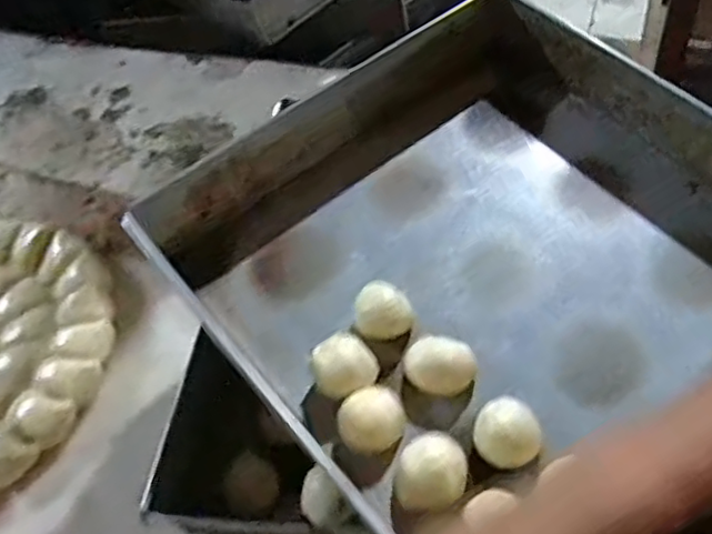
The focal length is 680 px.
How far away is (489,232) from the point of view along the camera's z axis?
0.58 meters

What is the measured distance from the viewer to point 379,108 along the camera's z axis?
666 millimetres

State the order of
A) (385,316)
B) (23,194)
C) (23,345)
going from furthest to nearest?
(23,194) > (23,345) > (385,316)

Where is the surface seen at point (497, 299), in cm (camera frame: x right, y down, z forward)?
(11.9, 2.7, 55.4)

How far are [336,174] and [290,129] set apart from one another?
8.3 cm

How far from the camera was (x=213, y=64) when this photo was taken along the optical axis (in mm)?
860

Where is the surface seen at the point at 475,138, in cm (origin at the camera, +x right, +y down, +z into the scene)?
(11.8, -12.4, 64.2)

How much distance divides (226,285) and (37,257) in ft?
0.77

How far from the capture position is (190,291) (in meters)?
0.52

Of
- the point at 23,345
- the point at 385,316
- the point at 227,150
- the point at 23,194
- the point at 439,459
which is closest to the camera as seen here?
the point at 439,459

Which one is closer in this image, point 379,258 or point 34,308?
point 379,258

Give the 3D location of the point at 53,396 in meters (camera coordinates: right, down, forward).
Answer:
(-0.242, 0.108, 0.639)

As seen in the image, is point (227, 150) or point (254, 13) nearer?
point (227, 150)

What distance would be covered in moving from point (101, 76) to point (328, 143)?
0.38 metres

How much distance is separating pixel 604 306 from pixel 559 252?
6.2 cm

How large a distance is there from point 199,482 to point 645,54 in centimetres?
149.8

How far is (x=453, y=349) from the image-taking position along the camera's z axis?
1.663 ft

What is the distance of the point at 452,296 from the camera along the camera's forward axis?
22.18 inches

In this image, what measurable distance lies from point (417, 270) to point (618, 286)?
170mm

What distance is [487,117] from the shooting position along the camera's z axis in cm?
65.0

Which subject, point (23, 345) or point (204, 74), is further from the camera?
point (204, 74)

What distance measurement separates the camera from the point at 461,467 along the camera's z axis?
1.508 feet

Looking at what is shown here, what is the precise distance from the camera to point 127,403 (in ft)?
2.06
